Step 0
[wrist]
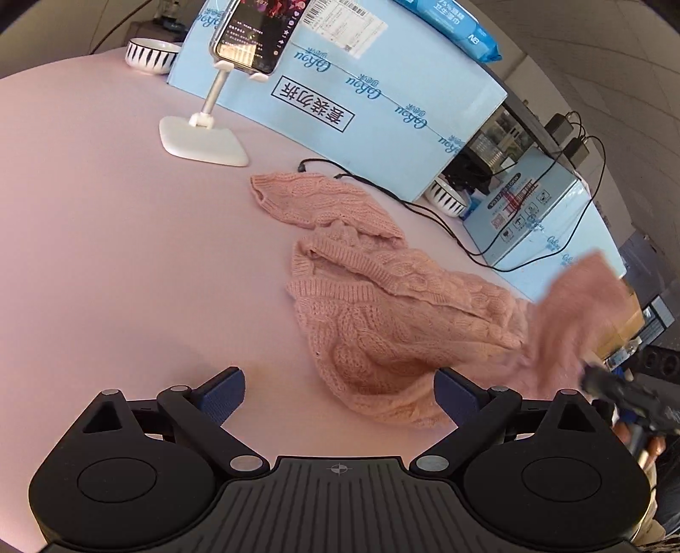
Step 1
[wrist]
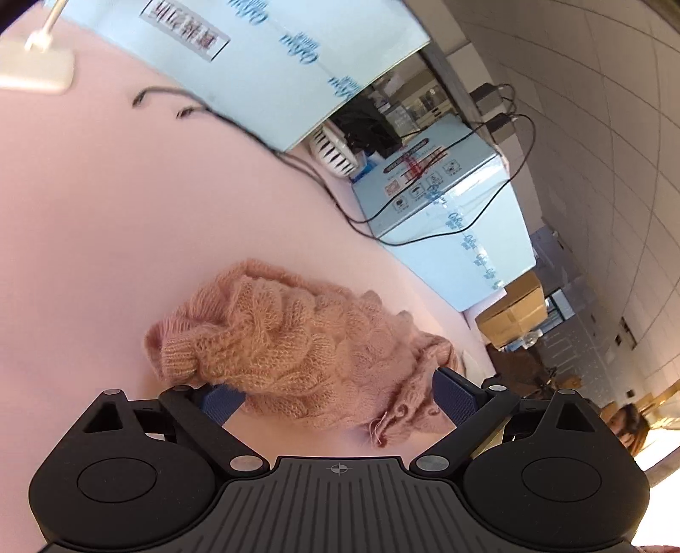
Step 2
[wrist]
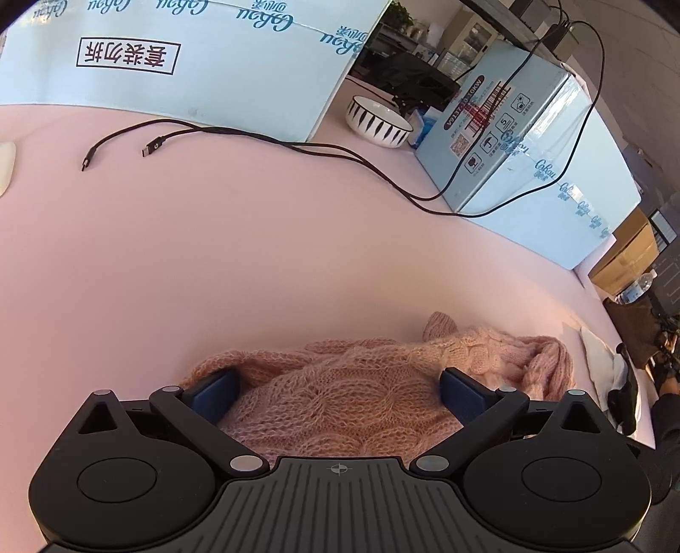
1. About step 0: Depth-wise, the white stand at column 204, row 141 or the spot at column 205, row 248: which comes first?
The spot at column 205, row 248
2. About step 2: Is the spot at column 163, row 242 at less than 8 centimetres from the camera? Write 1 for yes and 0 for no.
0
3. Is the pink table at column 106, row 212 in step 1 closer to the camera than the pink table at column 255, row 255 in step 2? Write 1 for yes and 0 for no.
1
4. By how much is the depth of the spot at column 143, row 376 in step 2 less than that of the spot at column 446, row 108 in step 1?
310.7 centimetres
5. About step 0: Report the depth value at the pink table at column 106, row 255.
Approx. 15.1 centimetres
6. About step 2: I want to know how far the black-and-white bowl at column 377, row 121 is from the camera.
Approx. 40.8 centimetres
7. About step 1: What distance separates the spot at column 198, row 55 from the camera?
Approx. 27.5 centimetres
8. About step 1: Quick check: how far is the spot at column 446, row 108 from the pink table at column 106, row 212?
Approx. 405.4 centimetres
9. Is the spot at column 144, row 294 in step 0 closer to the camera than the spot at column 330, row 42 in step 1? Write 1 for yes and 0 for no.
1
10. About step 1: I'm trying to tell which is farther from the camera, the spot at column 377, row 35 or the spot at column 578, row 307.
The spot at column 578, row 307
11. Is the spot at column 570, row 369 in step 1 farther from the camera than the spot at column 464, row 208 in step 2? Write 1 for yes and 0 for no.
1
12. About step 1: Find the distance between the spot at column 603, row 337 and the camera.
Approx. 419.4 centimetres
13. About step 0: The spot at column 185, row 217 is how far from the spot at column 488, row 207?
Approx. 65.6 centimetres
